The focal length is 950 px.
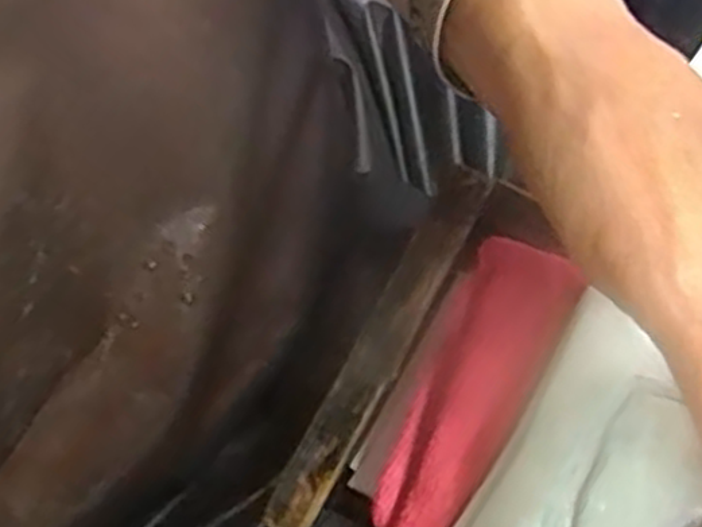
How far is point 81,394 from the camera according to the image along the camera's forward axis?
0.27m

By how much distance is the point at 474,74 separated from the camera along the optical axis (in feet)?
0.77

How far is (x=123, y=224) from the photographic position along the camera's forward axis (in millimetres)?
235

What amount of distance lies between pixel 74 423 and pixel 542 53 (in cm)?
16.1

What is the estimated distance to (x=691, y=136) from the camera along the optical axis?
0.19m

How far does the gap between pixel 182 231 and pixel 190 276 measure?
0.043 ft

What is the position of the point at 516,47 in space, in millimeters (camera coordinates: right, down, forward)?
(37, -48, 205)

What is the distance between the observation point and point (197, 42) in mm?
209

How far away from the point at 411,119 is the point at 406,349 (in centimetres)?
17.4

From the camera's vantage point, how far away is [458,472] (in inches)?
9.72

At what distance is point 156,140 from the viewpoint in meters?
0.22

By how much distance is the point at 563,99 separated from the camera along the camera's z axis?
194 millimetres

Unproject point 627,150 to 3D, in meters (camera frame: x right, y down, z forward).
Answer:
(0.056, -0.023, 0.185)

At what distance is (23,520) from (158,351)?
0.218ft

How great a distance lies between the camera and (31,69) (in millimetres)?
194

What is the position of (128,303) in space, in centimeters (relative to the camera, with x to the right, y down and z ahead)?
(-5.4, 1.0, 25.3)

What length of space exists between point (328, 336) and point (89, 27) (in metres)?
0.20
